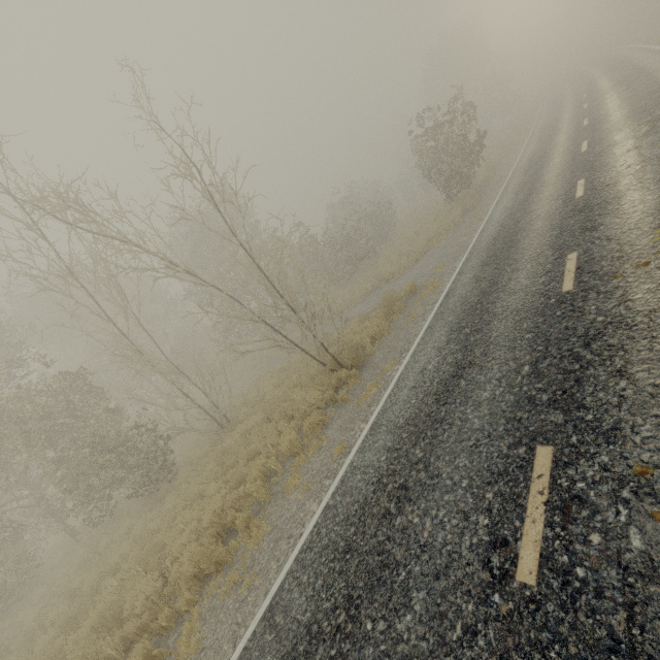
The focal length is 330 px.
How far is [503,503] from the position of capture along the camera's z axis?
365cm

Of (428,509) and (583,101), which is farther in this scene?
(583,101)

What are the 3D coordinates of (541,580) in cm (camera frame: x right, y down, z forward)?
(185, 219, 288)

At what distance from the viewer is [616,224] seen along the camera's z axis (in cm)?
674

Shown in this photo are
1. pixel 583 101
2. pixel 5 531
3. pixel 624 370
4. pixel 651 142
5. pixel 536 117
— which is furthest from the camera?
pixel 536 117

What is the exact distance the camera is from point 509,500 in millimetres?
3631

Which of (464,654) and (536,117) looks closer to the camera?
(464,654)

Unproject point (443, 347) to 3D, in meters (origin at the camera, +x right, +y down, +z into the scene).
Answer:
(2.59, 0.39, 7.50)

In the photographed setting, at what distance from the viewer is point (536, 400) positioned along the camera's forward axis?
14.7ft

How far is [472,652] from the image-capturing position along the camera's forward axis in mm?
2805

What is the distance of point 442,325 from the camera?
8.48 m

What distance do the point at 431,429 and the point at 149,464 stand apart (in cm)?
1260

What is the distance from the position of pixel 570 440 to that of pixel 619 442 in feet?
1.42

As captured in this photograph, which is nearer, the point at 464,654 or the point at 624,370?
the point at 464,654

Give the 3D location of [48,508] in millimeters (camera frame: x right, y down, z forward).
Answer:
(-13439, 8556, 15781)

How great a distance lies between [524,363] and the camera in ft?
17.2

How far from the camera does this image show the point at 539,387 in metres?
4.63

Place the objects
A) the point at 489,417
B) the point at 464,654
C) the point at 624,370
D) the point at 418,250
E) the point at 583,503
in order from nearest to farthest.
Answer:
the point at 464,654 < the point at 583,503 < the point at 624,370 < the point at 489,417 < the point at 418,250

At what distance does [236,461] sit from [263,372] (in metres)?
7.22

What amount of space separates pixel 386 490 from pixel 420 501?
2.43ft

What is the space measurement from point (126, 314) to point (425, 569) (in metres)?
11.8

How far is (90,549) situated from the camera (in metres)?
12.8
